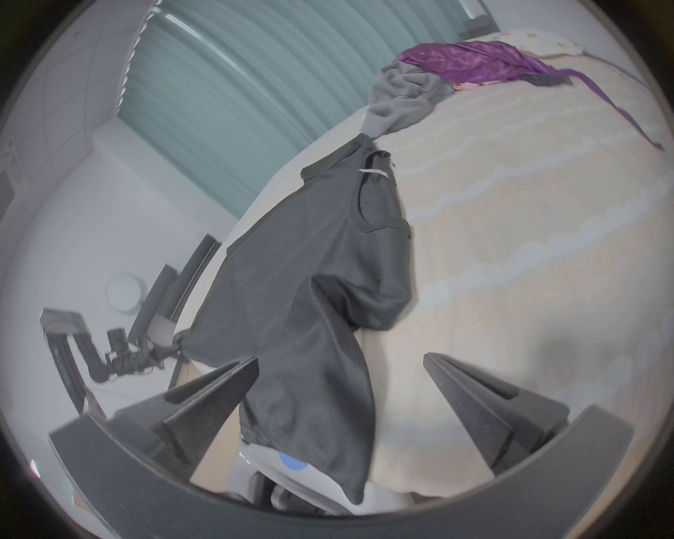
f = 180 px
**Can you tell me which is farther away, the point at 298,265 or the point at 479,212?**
The point at 298,265

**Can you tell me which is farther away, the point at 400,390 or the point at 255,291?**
The point at 255,291

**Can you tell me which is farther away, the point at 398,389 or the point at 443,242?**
The point at 443,242

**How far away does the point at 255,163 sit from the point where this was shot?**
1730 mm

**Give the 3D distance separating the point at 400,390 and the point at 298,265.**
183 mm

